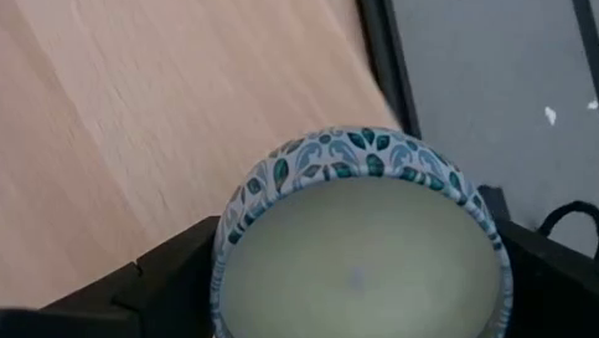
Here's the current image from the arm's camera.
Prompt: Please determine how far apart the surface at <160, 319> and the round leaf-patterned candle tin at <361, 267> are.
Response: The segment joining the surface at <160, 319> and the round leaf-patterned candle tin at <361, 267> has a length of 4 centimeters.

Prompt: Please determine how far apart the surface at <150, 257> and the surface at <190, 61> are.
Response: The segment joining the surface at <150, 257> and the surface at <190, 61> has a length of 7 centimeters.

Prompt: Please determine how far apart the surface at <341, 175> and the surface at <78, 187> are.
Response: The segment joining the surface at <341, 175> and the surface at <78, 187> has a length of 9 centimeters.

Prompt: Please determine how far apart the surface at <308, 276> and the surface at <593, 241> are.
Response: The segment joining the surface at <308, 276> and the surface at <593, 241> has a length of 149 centimeters.

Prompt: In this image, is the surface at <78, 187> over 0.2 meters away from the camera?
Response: no

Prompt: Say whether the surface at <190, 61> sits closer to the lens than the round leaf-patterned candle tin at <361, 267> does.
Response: no

